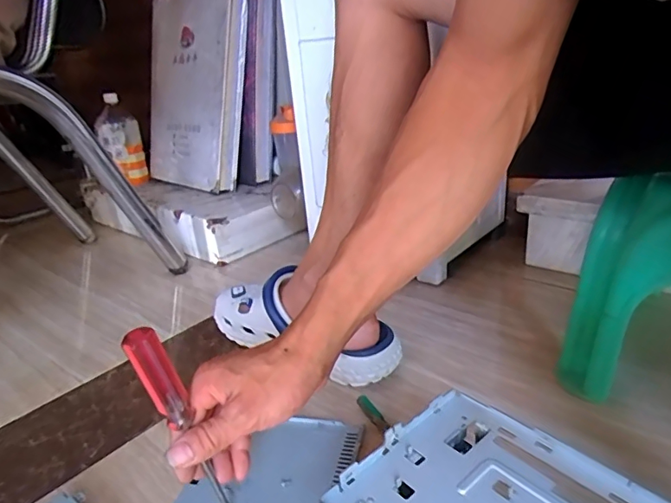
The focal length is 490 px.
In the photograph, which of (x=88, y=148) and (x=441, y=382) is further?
(x=88, y=148)

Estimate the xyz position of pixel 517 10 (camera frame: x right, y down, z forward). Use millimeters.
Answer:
(112, -148, 306)

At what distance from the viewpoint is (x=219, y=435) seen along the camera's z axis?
1.154ft

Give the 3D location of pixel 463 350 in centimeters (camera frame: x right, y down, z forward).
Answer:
(16.7, 12.8, 62.7)

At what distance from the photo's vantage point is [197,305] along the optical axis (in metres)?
0.899

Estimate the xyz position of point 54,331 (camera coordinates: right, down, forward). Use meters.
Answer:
(-0.430, 0.123, 0.759)

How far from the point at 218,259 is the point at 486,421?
735 millimetres

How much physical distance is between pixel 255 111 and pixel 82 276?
50.2 cm

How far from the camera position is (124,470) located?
1.581 ft

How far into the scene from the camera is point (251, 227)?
0.965m

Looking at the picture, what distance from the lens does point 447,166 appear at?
358 millimetres

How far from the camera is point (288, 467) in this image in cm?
46.4

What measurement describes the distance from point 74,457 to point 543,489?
18.65 inches

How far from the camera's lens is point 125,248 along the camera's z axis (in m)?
1.110

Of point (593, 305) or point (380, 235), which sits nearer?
point (380, 235)

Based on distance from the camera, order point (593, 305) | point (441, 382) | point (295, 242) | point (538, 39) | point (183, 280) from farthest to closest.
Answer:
1. point (295, 242)
2. point (183, 280)
3. point (441, 382)
4. point (593, 305)
5. point (538, 39)

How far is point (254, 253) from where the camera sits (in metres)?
0.981

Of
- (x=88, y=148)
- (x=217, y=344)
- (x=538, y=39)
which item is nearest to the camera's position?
(x=538, y=39)

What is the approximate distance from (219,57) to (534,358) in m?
0.838

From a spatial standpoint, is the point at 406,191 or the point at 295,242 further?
the point at 295,242

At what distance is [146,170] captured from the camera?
4.032ft

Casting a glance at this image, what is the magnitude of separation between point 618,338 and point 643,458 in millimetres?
109

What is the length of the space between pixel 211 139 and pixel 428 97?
79.5cm
